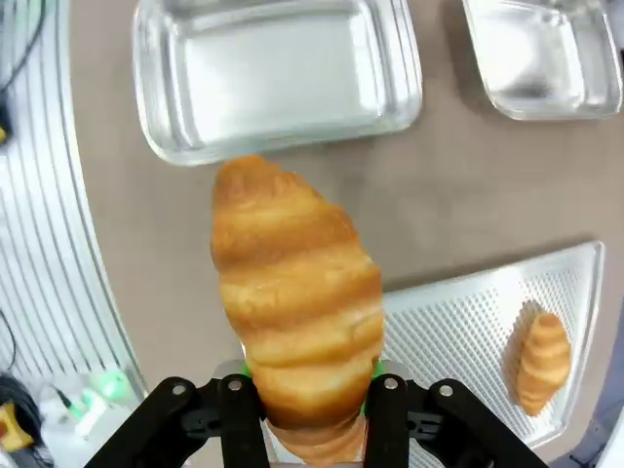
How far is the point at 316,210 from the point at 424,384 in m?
0.30

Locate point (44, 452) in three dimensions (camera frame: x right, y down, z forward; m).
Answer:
(-0.529, 0.418, 0.451)

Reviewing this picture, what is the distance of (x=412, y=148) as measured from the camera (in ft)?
0.91

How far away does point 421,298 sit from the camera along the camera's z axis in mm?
308

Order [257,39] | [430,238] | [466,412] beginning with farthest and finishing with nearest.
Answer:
[430,238], [257,39], [466,412]

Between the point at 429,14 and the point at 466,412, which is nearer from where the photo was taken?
the point at 466,412

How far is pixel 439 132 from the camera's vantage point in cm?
27.6

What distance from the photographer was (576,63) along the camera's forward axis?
25.9 centimetres

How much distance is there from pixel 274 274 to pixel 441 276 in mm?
249

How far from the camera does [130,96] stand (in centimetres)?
24.6

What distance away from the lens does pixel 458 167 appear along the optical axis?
11.20 inches

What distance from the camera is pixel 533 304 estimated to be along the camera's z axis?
0.33 m

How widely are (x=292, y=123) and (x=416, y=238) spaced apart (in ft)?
0.47

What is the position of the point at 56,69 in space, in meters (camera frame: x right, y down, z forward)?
(-0.348, -0.232, 0.346)

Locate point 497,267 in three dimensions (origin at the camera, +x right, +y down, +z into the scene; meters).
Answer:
(0.179, 0.026, 0.310)

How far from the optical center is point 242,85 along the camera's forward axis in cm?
24.8

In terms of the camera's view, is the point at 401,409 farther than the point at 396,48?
No

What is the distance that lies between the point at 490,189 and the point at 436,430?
0.26 m

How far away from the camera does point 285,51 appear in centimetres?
24.7

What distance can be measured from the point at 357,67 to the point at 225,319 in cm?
23.7

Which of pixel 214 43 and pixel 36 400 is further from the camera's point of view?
pixel 36 400

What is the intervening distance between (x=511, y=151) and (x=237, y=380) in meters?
0.30

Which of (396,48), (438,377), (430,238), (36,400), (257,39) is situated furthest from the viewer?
(36,400)
